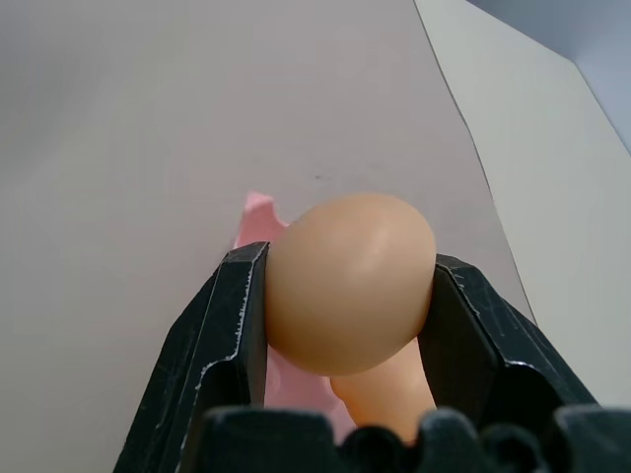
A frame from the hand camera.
### Is the point at x=302, y=242 farther from the camera than the point at x=557, y=377, or is it the other way around?
point at x=302, y=242

### The point at x=512, y=360 — depth? Measure in metres.
0.060

### What's the distance to the point at x=502, y=234 from the camera position? Measure in metres.
0.305

